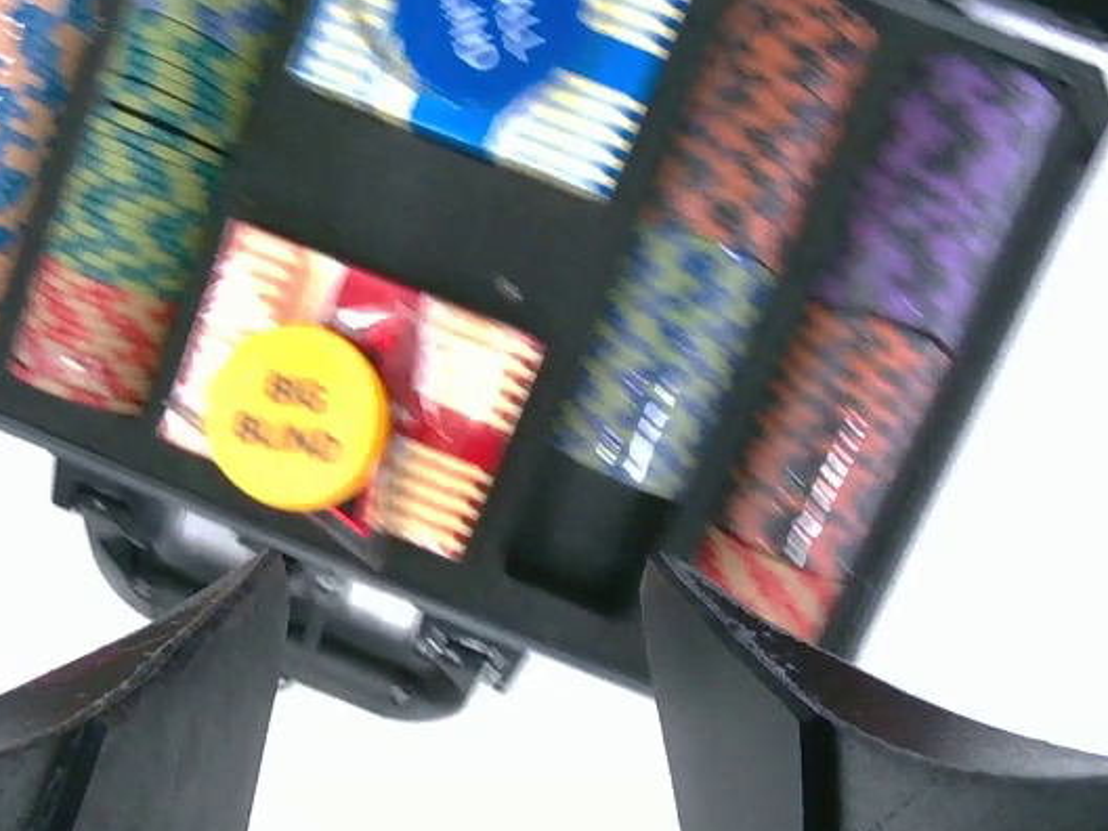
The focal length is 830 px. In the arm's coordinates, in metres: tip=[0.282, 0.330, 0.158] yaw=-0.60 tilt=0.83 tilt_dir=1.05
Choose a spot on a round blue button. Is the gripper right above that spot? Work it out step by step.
Round blue button: at (489, 17)
Spot straight below the gripper: (496, 516)
Gap right in the image ≈ -0.001 m
Gap up in the image ≈ 0.128 m
Image right, in the arm's axes = (cos(yaw), sin(yaw)) = (cos(-0.60), sin(-0.60)) = (0.825, -0.565)
Image up, in the arm's axes = (-sin(yaw), cos(yaw)) = (0.565, 0.825)
Move = gap right × image right + gap up × image up = -0.001 × (0.825, -0.565) + 0.128 × (0.565, 0.825) = (0.071, 0.106) m
Goal = tip + move = (0.282, 0.330) + (0.071, 0.106) = (0.353, 0.436) m
Length of the move = √(0.071² + 0.106²) = 0.128 m
Lined up (within 0.02 m)? 0.128 ≥ 0.02, so no
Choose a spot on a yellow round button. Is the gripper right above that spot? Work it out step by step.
Yellow round button: at (299, 401)
Spot straight below the gripper: (496, 516)
Gap right in the image ≈ -0.050 m
Gap up in the image ≈ 0.031 m
Image right, in the arm's axes = (cos(yaw), sin(yaw)) = (cos(-0.60), sin(-0.60)) = (0.825, -0.565)
Image up, in the arm's axes = (-sin(yaw), cos(yaw)) = (0.565, 0.825)
Move = gap right × image right + gap up × image up = -0.050 × (0.825, -0.565) + 0.031 × (0.565, 0.825) = (-0.024, 0.054) m
Goal = tip + move = (0.282, 0.330) + (-0.024, 0.054) = (0.258, 0.384) m
Length of the move = √((-0.024)² + 0.054²) = 0.059 m
Lined up (within 0.02 m)? 0.059 ≥ 0.02, so no
